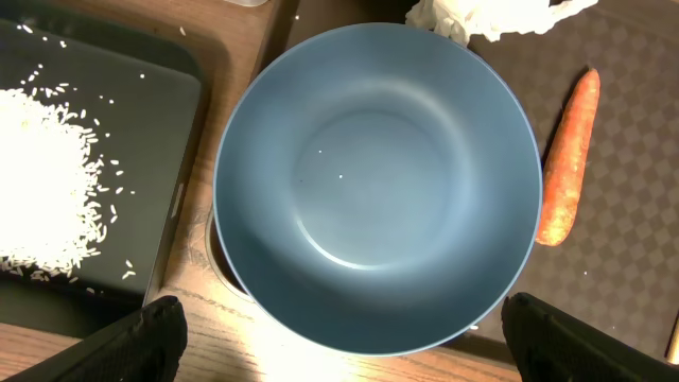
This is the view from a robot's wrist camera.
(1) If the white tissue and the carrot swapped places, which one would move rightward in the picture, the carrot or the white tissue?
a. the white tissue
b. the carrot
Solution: a
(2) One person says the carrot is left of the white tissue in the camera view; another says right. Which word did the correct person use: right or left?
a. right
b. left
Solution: a
